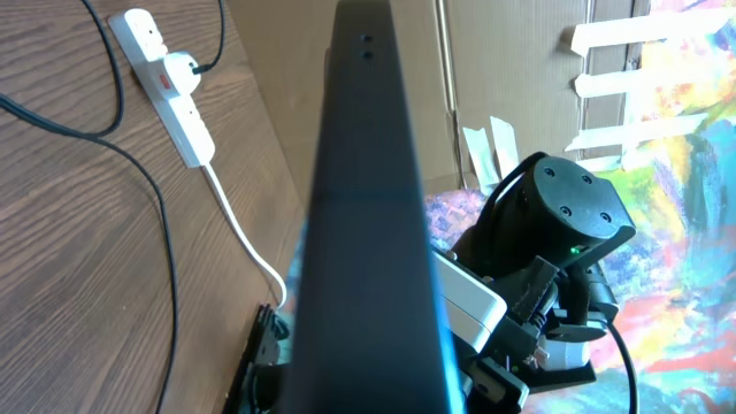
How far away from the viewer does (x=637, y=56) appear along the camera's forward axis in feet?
2.680

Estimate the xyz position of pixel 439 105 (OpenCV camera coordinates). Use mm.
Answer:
(165, -239, 872)

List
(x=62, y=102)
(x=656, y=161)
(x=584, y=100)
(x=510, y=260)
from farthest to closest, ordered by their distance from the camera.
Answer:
(x=656, y=161)
(x=584, y=100)
(x=62, y=102)
(x=510, y=260)

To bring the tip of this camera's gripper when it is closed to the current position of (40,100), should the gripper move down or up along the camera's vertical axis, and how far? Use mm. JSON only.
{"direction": "up", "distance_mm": 131}

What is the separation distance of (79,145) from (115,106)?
79 millimetres

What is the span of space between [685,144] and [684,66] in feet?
0.685

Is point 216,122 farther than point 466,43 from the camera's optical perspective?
No

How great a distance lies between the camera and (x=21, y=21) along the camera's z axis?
33.4cm

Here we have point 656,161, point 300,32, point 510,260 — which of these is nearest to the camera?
point 510,260

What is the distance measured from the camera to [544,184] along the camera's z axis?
0.204 meters

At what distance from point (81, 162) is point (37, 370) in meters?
0.190

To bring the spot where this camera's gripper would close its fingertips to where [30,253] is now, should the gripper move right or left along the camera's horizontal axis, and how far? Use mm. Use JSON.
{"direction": "left", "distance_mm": 278}

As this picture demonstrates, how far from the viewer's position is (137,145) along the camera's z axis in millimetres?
447

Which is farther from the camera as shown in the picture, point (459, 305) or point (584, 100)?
point (584, 100)

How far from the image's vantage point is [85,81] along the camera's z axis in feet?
1.280

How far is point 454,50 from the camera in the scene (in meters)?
0.811

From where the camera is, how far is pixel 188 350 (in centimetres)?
46.9

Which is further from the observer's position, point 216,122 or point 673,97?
point 673,97

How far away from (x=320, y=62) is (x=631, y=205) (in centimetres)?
91.0

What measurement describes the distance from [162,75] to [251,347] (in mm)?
430

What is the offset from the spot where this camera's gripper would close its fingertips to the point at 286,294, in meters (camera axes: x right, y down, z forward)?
(-0.173, 0.151, 0.696)

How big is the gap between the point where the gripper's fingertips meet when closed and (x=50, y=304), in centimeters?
34.9

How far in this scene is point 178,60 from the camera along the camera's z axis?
47.2cm

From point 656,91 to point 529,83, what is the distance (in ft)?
0.993

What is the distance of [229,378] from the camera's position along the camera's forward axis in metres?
0.064

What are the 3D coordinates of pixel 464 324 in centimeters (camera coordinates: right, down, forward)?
(3.7, 4.6, 14.6)

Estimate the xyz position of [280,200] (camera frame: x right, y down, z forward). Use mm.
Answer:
(-207, -16, 868)
